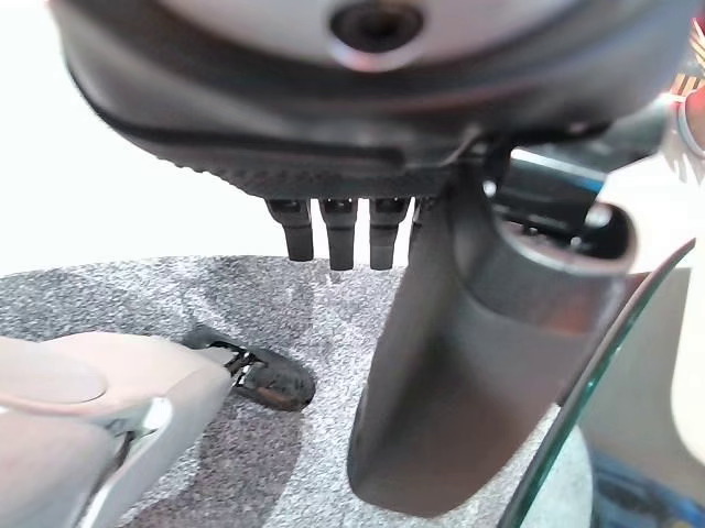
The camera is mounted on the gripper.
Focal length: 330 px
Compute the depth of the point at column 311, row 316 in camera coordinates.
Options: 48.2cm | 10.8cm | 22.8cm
48.2cm
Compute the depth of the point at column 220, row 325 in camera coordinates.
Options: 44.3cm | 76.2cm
44.3cm
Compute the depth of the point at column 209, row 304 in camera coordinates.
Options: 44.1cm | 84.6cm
44.1cm
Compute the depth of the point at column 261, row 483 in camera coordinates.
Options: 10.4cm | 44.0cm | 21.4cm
44.0cm
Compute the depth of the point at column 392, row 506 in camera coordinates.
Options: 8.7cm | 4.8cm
8.7cm
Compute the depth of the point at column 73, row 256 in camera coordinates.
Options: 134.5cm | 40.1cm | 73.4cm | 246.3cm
40.1cm
